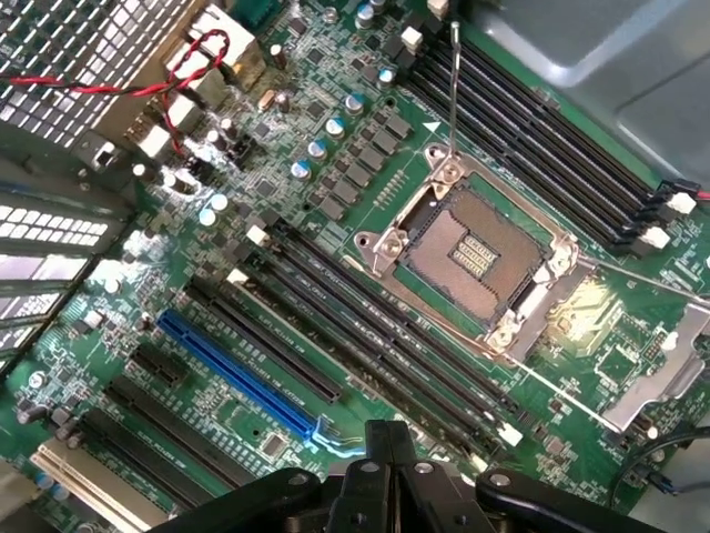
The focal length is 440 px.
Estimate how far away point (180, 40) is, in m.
0.185
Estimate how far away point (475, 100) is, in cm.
21.3
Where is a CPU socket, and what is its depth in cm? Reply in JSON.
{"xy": [478, 250], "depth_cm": 21.7}
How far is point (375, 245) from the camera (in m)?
0.211
